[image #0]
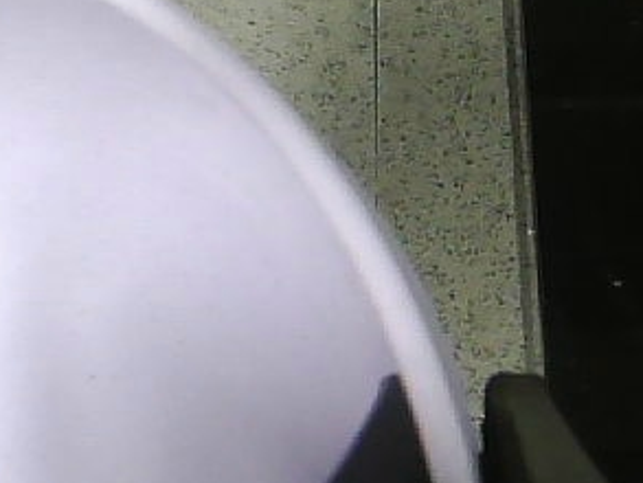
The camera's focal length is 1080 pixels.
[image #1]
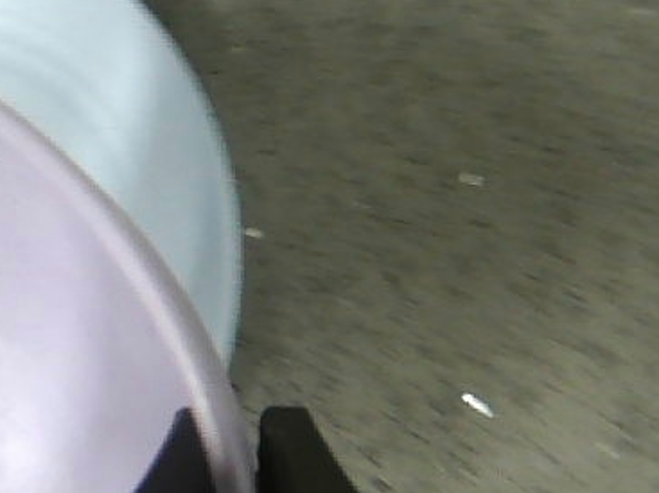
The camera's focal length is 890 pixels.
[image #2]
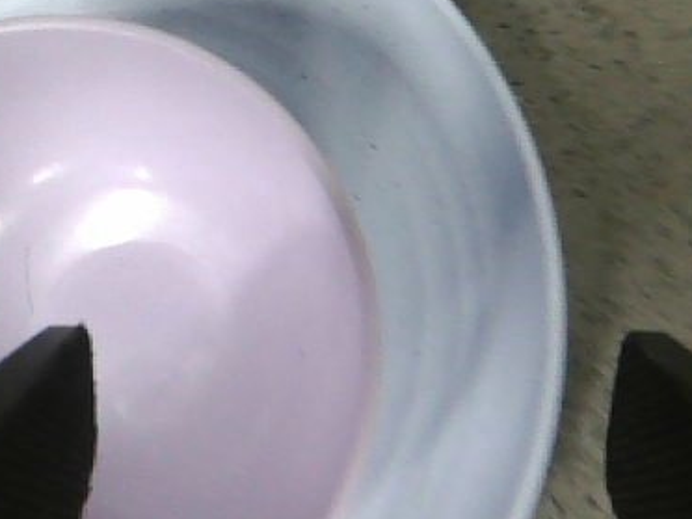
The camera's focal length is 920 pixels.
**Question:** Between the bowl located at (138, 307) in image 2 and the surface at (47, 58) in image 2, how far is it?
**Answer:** 62 mm

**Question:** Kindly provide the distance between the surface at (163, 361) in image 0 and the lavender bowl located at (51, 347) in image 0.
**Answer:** 18 mm

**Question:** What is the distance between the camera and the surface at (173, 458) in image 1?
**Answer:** 98 mm

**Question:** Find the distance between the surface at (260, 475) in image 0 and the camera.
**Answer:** 147 mm

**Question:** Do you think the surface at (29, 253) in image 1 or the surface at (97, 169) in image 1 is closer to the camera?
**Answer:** The surface at (29, 253) in image 1

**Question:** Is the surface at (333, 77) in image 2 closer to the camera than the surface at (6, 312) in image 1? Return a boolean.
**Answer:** False

